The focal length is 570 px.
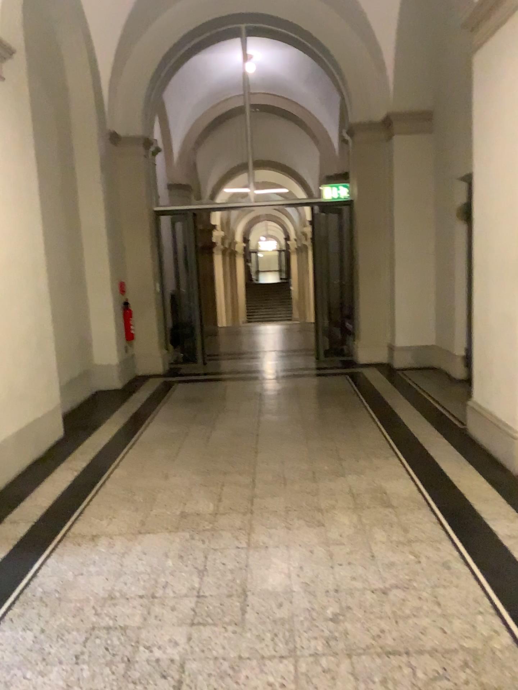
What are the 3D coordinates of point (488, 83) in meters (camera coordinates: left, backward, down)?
(-1.52, -3.81, -1.73)

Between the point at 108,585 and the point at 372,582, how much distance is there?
1.18m

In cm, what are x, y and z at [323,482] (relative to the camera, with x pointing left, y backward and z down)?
(-40, -363, 89)

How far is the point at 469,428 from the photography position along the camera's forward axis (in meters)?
4.30

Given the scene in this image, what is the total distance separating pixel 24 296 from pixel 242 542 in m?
2.64

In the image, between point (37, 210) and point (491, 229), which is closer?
point (491, 229)

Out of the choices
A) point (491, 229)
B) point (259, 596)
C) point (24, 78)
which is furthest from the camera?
point (24, 78)

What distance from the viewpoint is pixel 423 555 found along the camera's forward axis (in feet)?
8.87

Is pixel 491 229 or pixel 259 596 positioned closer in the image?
pixel 259 596

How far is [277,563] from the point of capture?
8.84 ft

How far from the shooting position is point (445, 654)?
2041 mm

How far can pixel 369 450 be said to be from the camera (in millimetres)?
4180

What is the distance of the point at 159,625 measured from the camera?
2277mm

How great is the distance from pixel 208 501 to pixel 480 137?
10.0 feet

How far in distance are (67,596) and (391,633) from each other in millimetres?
1386

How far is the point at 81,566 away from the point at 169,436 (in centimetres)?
196

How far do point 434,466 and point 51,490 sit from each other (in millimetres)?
2510

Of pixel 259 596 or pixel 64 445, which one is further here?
pixel 64 445

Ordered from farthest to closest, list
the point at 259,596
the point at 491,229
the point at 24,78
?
1. the point at 24,78
2. the point at 491,229
3. the point at 259,596

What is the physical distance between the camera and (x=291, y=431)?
4.72 meters

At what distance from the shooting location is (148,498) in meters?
3.50

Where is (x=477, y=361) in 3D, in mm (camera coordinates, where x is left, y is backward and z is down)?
(-1587, -4176, 133)

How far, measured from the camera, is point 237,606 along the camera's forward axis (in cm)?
237
